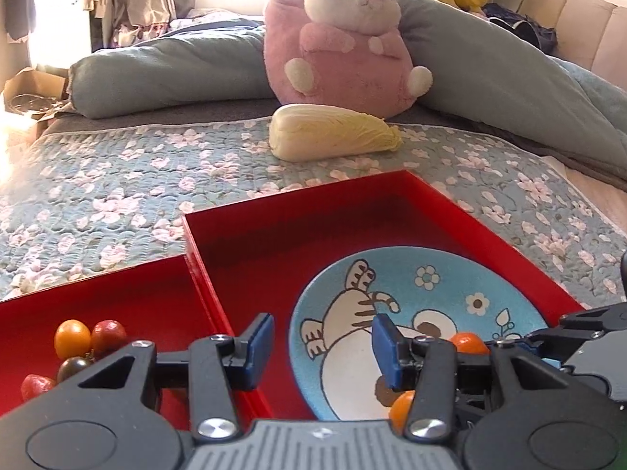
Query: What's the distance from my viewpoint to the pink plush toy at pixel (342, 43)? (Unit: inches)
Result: 22.3 in
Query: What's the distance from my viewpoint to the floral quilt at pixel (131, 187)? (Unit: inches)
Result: 16.2 in
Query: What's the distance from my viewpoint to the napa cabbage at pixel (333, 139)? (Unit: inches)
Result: 19.2 in
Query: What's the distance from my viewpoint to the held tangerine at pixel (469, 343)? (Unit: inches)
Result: 8.6 in
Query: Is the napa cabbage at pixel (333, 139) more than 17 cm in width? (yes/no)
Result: No
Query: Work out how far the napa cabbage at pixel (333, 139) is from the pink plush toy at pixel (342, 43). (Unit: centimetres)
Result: 22.2 cm
